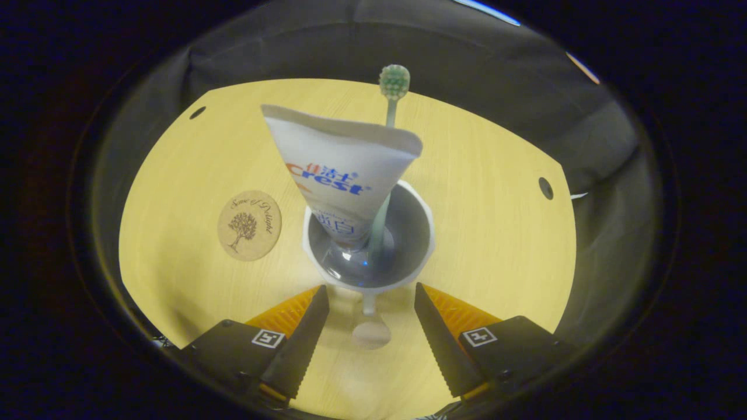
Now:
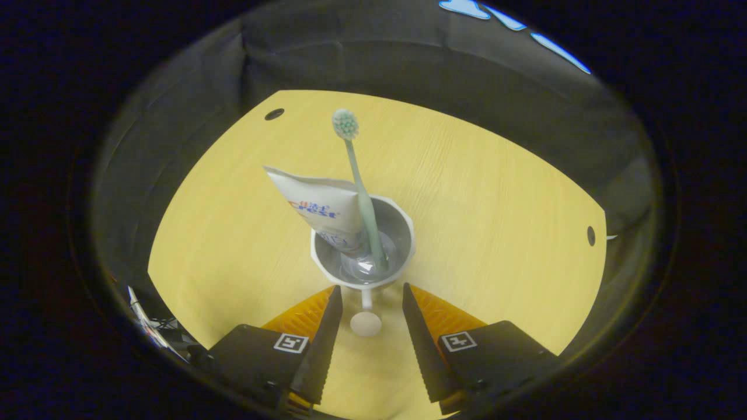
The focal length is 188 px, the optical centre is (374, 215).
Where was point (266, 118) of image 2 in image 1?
[191, 117]
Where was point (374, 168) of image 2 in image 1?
[264, 140]
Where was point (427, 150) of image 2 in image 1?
[320, 114]
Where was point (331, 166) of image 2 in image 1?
[230, 147]
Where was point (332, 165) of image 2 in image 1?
[231, 146]
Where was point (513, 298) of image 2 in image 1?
[443, 262]
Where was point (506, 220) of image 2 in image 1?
[415, 168]
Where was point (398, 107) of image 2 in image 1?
[303, 82]
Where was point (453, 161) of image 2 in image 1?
[347, 118]
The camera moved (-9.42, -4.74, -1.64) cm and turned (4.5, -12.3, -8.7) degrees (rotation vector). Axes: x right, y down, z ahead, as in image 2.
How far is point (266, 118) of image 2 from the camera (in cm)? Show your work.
In image 1: (191, 117)
Lens distortion: too large to triangulate
Depth ≈ 36.5 cm
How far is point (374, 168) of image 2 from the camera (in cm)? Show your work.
In image 1: (264, 140)
Lens distortion: too large to triangulate
Depth ≈ 28.3 cm
